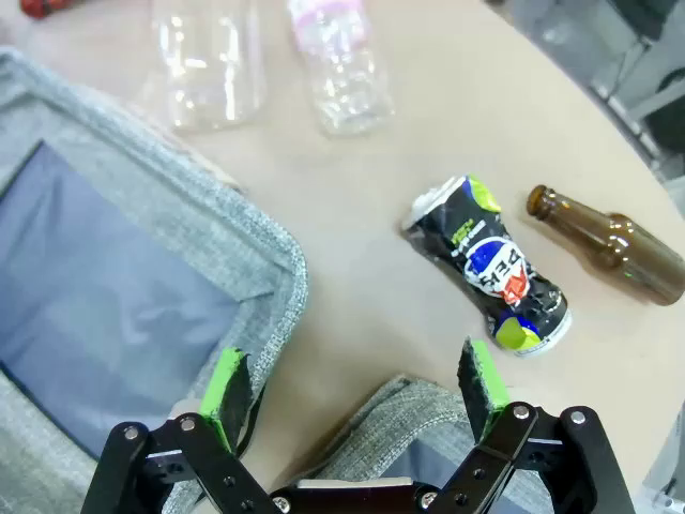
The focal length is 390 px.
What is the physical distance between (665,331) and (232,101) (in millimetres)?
475

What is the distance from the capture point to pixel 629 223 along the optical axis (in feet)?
0.86

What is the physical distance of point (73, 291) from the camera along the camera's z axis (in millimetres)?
233

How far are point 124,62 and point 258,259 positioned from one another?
21.1 cm

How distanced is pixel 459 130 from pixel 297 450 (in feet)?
0.90

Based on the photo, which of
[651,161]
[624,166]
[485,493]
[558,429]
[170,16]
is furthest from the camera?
[651,161]

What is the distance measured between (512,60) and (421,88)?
109 millimetres

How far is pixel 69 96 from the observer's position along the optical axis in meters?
0.18

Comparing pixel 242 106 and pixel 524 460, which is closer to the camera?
pixel 524 460

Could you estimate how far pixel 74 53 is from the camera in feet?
0.83

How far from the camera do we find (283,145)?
27.3 cm

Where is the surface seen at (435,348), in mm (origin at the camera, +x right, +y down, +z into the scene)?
(67, 60, 276)

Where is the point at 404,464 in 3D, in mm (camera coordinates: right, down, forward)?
(44, 143, 256)

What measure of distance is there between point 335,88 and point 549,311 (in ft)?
0.74

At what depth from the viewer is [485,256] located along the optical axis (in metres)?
0.24

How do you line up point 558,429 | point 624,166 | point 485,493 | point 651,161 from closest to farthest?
1. point 485,493
2. point 558,429
3. point 624,166
4. point 651,161

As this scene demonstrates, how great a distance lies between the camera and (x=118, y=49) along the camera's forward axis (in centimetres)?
26.0

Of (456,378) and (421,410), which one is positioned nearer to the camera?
(421,410)

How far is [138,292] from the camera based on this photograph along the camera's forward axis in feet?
0.79

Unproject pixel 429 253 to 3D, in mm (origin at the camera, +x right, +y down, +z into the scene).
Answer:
(57, -8, 255)

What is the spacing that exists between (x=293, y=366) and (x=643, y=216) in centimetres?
37.2

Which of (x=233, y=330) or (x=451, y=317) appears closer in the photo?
(x=233, y=330)

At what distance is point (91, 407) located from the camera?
0.729ft
